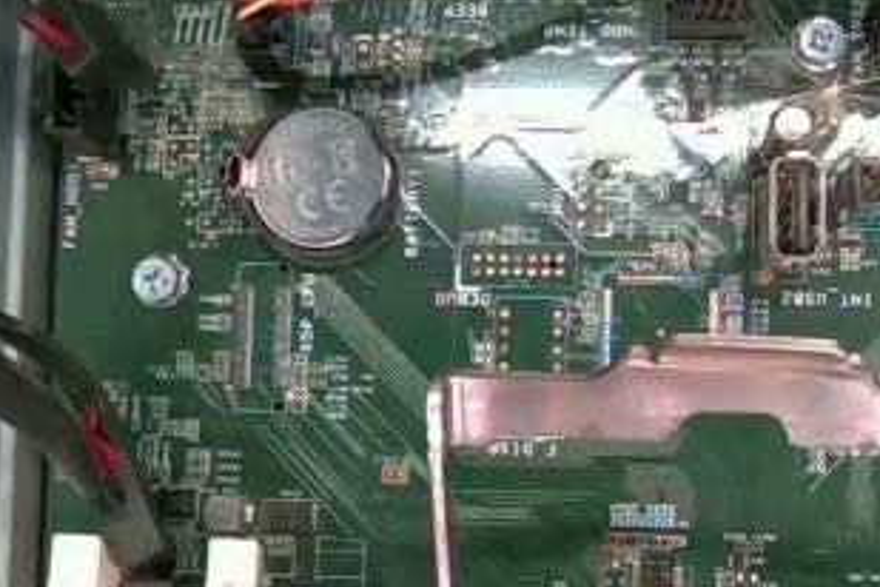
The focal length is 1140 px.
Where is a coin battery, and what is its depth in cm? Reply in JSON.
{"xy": [317, 178], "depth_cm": 15.9}
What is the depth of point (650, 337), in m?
0.161
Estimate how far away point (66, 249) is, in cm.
16.5
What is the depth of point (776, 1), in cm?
16.2
